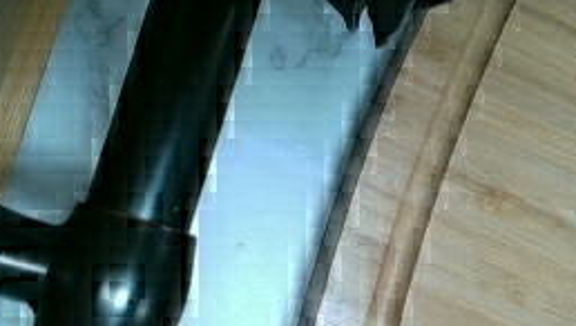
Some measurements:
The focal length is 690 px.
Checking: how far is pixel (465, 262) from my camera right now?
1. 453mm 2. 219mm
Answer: 2
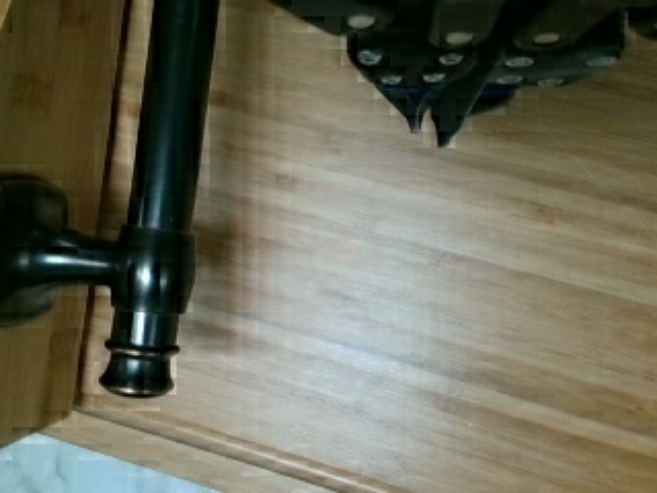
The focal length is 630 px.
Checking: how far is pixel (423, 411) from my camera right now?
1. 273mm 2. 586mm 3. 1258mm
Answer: 1
